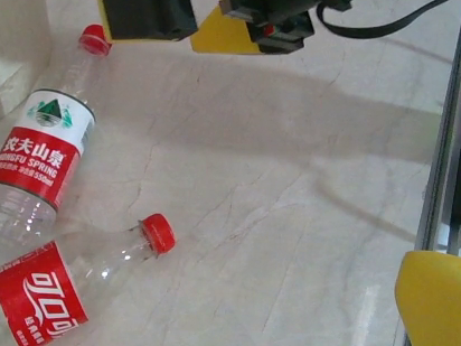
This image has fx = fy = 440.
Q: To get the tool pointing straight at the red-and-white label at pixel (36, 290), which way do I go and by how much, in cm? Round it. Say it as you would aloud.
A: left: nine centimetres, then down: sixteen centimetres
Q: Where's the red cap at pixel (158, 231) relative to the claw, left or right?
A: left
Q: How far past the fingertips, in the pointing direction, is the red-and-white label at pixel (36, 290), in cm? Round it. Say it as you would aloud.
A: fourteen centimetres
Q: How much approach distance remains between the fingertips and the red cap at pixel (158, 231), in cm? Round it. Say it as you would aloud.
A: nineteen centimetres
